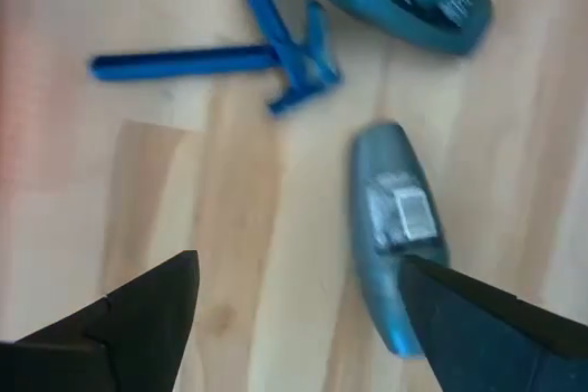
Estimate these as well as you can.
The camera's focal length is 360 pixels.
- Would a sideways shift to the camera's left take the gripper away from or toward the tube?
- away from
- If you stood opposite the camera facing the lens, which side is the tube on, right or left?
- left
